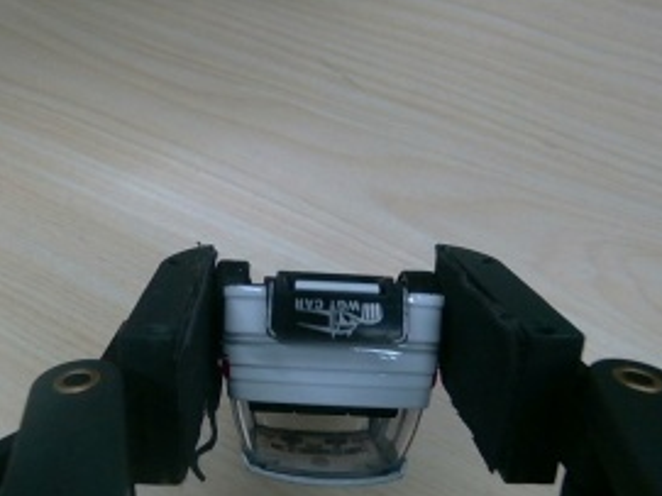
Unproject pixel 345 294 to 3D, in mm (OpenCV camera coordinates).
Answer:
(2, 7, 86)

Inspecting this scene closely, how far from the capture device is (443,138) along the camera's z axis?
219 mm

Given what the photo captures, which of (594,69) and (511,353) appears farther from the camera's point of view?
(594,69)

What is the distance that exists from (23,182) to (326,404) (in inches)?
6.20

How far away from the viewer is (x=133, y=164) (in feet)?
0.642

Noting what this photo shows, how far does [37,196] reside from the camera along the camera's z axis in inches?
7.25

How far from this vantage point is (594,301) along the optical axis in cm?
19.0

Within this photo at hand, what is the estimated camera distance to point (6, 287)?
6.54 inches

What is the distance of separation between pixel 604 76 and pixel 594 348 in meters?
0.132

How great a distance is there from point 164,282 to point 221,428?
0.085m

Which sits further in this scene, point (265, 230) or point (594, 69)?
point (594, 69)

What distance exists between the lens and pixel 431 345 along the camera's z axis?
8.9 centimetres

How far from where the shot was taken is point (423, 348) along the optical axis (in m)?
0.089

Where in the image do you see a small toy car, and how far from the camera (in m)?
(331, 367), 0.088 m

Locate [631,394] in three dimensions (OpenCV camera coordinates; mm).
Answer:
(36, 18, 68)

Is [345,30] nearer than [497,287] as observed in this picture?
No

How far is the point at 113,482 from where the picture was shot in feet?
0.161

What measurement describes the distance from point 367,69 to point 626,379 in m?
0.189
